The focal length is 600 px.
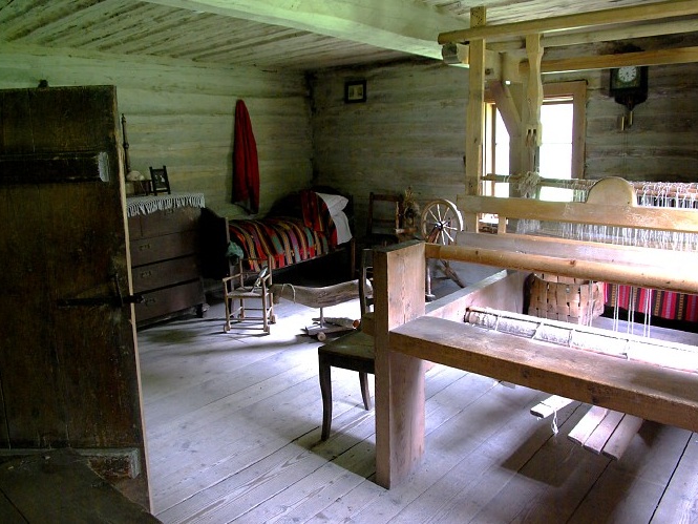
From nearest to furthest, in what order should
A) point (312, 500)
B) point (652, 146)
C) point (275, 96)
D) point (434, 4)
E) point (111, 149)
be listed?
point (111, 149), point (312, 500), point (434, 4), point (652, 146), point (275, 96)

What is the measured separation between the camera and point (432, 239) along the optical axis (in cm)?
421

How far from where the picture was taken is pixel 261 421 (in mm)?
3070

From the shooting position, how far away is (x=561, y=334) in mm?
2501

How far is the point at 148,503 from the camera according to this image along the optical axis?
212cm

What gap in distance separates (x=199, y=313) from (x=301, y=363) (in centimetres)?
147

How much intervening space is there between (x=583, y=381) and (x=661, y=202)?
1348mm

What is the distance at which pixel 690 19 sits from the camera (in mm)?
3119

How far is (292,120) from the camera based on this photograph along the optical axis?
6.49 metres

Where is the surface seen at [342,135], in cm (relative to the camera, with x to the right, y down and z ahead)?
(-7, -134, 638)

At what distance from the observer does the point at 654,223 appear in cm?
238

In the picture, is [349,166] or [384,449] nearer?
[384,449]

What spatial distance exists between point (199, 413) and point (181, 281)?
5.84ft

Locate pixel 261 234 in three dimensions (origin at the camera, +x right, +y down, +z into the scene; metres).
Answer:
(-0.76, -0.24, 5.23)

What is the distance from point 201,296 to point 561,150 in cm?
313

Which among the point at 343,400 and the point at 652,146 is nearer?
the point at 343,400

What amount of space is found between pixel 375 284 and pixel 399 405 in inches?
20.2

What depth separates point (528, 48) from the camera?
9.81 ft

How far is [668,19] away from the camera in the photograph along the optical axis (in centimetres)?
320

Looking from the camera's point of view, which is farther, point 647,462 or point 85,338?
point 647,462

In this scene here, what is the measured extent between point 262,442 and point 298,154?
4259 millimetres

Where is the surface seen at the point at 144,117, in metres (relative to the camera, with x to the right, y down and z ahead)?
(-1.75, -1.24, 5.10)

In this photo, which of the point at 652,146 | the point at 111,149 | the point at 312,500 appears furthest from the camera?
the point at 652,146
